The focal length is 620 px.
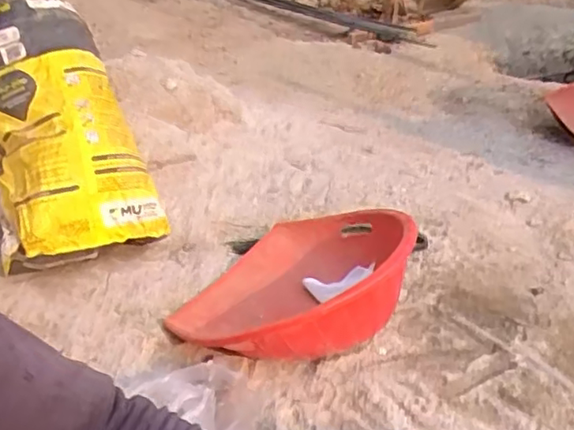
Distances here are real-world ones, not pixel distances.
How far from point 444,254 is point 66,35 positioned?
1084mm

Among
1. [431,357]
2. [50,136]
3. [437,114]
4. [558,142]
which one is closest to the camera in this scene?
[431,357]

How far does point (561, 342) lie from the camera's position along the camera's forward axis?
42.91 inches

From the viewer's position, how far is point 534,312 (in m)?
1.146

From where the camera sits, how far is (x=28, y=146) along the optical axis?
135.5 cm

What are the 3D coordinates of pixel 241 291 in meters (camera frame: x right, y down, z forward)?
(-0.093, 0.155, 1.258)

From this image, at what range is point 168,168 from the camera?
1.756 m

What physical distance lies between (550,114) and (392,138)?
1.797ft

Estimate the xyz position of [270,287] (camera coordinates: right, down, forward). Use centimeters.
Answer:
(-3.4, 14.9, 127.1)

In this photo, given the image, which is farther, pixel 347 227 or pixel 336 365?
pixel 347 227

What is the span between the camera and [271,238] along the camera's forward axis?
1393 millimetres

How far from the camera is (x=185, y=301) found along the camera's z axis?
128.4 centimetres

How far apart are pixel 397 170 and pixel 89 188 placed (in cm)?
84.6

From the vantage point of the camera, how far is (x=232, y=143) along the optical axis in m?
1.886

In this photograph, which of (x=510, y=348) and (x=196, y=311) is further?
(x=196, y=311)

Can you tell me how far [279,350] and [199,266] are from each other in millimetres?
445

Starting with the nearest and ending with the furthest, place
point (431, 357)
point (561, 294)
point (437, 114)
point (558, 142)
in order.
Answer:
point (431, 357), point (561, 294), point (558, 142), point (437, 114)

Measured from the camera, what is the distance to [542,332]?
1.106 m

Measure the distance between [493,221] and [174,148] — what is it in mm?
916

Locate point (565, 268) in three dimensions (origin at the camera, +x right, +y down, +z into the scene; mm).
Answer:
(579, 111, 1283)

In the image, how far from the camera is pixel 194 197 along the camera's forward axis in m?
1.744

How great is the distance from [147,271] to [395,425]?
68.8cm

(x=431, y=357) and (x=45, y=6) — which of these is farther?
(x=45, y=6)
